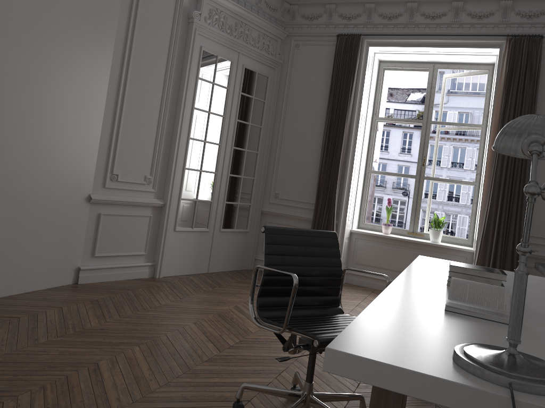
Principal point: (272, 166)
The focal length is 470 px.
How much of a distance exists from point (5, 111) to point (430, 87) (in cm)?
492

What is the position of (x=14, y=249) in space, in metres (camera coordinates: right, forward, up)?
(-1.99, 3.63, -0.65)

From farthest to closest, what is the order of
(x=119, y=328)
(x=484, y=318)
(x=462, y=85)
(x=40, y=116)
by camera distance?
1. (x=462, y=85)
2. (x=40, y=116)
3. (x=119, y=328)
4. (x=484, y=318)

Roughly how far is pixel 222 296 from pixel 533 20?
4.46m

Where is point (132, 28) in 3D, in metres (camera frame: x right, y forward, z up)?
(-1.34, 4.50, 1.32)

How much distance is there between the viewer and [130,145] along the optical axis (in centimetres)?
459

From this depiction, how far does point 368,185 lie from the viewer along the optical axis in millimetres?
6537

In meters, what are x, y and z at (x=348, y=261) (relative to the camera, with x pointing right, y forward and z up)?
(0.99, 6.09, -1.24)

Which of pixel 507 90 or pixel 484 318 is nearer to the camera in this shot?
pixel 484 318

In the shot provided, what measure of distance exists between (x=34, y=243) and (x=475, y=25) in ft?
16.6

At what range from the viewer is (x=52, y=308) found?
11.4ft

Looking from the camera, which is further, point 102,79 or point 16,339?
point 102,79

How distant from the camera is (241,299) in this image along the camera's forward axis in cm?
448

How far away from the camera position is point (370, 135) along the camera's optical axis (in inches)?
254

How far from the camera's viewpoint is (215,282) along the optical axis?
16.5 ft

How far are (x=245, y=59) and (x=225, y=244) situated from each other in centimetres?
225

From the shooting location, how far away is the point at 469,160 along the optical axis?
861 cm

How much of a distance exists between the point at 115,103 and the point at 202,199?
1494 mm

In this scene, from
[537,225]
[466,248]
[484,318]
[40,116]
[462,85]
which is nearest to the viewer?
[484,318]

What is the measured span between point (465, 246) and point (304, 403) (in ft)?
14.2

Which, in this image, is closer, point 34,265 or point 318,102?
point 34,265

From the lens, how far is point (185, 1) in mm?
4972

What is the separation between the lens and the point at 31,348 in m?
2.72
